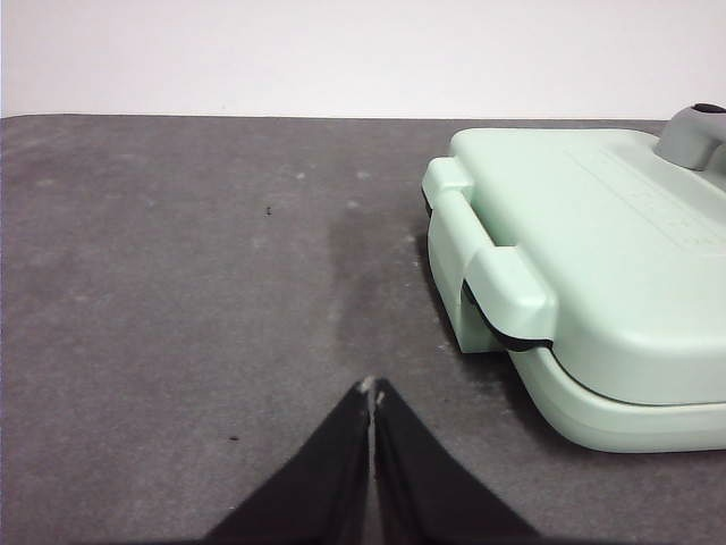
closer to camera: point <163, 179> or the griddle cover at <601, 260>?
The griddle cover at <601, 260>

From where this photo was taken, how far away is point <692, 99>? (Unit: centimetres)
74.3 cm

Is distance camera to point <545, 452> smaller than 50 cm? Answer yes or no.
Yes

